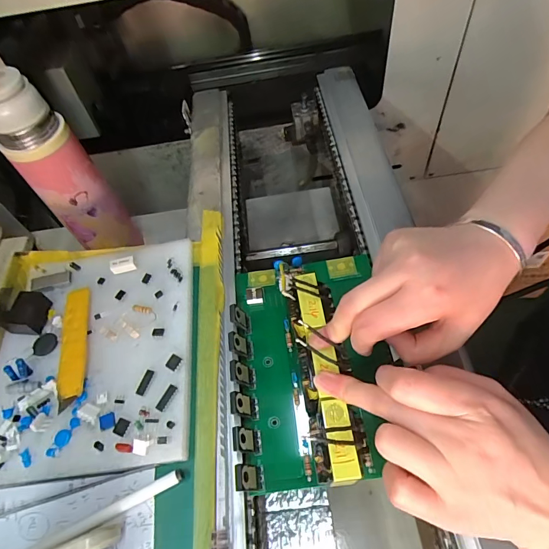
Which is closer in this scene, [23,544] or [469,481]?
[469,481]

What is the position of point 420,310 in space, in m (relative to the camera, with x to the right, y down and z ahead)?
(0.080, 0.020, 0.205)

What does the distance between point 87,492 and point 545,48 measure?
0.731 m

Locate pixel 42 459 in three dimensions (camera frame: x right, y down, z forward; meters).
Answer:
(-0.161, 0.128, 0.259)

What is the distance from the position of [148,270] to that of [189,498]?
0.605 ft

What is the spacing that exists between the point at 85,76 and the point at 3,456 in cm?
64.6

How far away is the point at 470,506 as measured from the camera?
180 mm

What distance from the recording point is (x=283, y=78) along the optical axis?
2.834 ft

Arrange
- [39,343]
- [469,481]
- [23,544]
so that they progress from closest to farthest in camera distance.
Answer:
[469,481], [23,544], [39,343]

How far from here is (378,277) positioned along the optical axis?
221 millimetres

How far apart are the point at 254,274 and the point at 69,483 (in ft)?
0.682

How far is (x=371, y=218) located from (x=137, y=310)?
23.1 centimetres

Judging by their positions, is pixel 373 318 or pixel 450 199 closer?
pixel 373 318

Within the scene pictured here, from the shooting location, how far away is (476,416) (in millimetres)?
184

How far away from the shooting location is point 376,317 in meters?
0.211

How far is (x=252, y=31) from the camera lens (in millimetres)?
888

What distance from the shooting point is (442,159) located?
65.2 cm

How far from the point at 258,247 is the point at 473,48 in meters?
0.397

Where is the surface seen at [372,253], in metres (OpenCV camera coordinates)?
(0.091, -0.019, 0.345)

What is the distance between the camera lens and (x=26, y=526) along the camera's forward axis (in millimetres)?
246

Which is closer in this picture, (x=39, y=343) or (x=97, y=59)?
(x=39, y=343)

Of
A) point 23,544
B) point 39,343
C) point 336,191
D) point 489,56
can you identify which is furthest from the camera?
point 489,56

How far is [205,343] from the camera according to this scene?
29.9 cm
